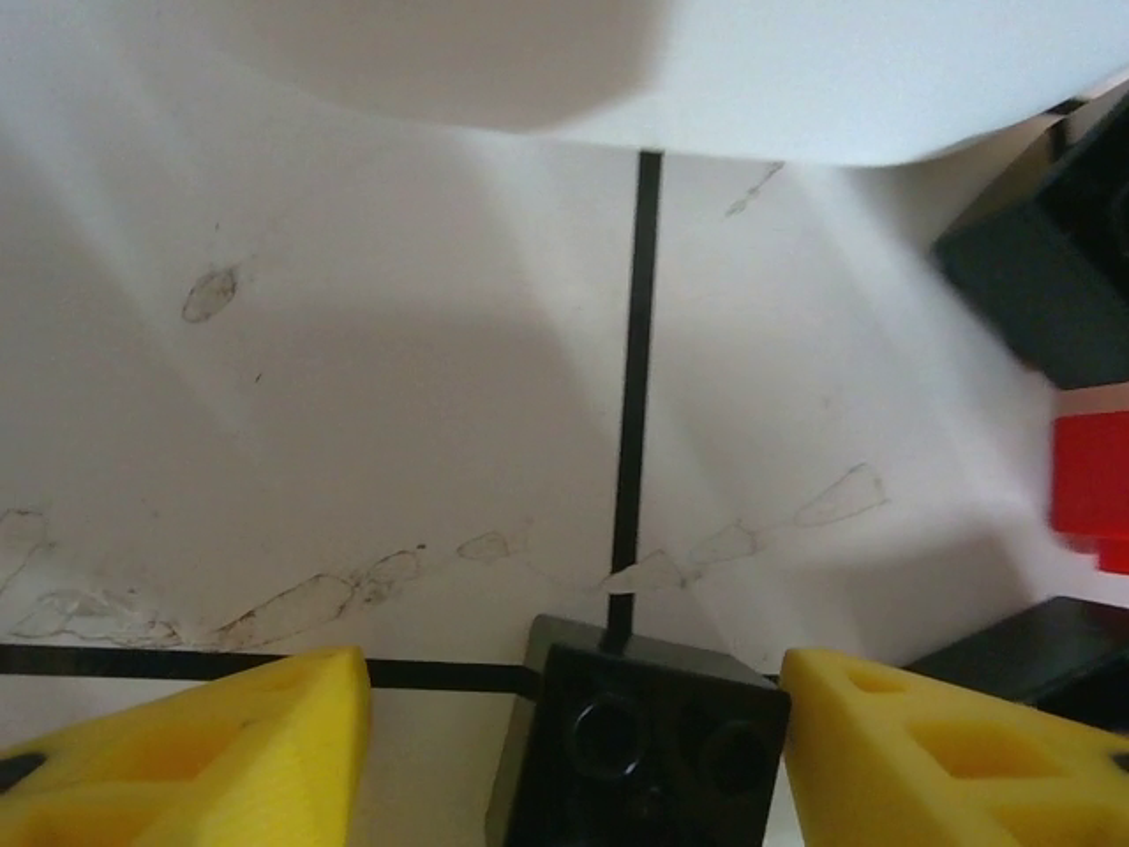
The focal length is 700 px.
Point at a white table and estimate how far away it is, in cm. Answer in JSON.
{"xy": [353, 406], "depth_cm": 10.0}
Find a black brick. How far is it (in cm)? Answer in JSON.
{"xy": [644, 742], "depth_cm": 8.2}
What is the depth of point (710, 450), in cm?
10.7
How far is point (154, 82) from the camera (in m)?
0.10
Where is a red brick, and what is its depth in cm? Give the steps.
Position in the image: (1094, 494)
Edge pixels: (1089, 413), (1089, 551)
Size in pixels = 551 − 413 = 138 px
Physical size ≈ 2.2 cm
Depth = focal length × physical size ÷ size in pixels = 700 × 2.2 ÷ 138 = 11.2 cm
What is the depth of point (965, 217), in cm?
10.7
